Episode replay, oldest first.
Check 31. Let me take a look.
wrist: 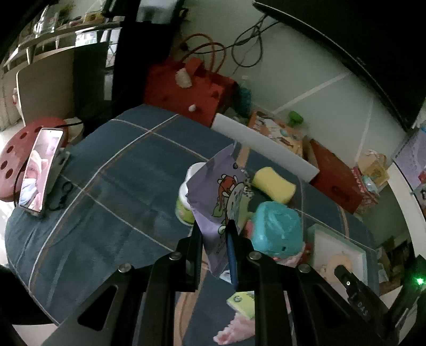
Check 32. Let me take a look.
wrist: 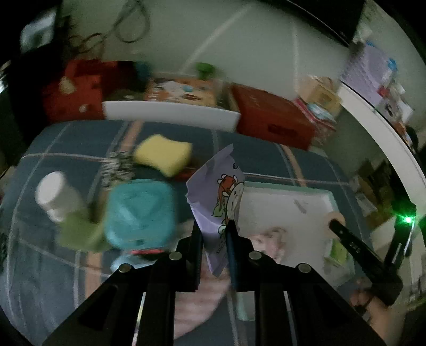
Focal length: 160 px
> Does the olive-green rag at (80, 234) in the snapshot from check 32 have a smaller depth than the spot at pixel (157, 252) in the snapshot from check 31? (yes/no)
Yes
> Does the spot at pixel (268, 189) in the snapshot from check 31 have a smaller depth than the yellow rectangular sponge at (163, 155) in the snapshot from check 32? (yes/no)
No
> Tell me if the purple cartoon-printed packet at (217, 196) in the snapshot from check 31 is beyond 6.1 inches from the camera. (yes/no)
No
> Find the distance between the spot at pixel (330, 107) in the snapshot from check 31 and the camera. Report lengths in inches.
Approximately 22.4 inches
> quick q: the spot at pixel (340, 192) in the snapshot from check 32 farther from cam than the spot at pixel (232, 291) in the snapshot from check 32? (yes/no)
Yes
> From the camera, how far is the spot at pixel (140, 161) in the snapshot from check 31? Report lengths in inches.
Approximately 12.0 inches
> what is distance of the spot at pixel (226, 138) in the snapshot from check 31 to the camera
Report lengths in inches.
Approximately 18.3 inches
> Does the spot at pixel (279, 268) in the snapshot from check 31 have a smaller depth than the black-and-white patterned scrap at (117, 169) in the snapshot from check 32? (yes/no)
Yes
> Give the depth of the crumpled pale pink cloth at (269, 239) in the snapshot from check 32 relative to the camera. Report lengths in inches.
Approximately 8.9 inches
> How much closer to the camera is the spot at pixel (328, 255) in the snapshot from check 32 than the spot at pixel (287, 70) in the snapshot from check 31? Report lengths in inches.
11.4 inches
